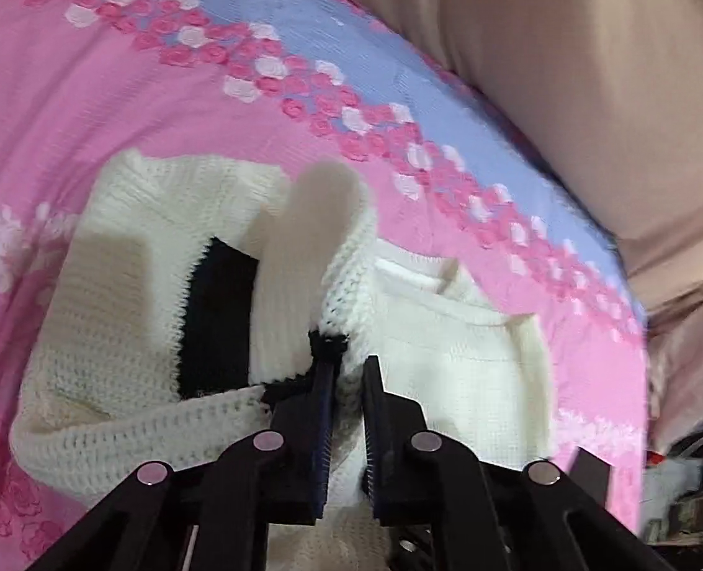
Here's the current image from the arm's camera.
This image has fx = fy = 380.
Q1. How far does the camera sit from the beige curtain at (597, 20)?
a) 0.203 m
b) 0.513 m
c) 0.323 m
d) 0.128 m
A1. c) 0.323 m

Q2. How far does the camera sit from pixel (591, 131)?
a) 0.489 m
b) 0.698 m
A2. a) 0.489 m

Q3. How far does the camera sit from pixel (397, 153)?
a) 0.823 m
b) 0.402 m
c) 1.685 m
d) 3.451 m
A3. b) 0.402 m

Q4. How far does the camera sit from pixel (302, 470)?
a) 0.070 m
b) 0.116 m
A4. a) 0.070 m

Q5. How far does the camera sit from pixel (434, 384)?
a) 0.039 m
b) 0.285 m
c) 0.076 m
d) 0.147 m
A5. b) 0.285 m

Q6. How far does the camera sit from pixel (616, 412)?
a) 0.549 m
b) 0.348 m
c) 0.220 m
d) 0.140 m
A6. a) 0.549 m

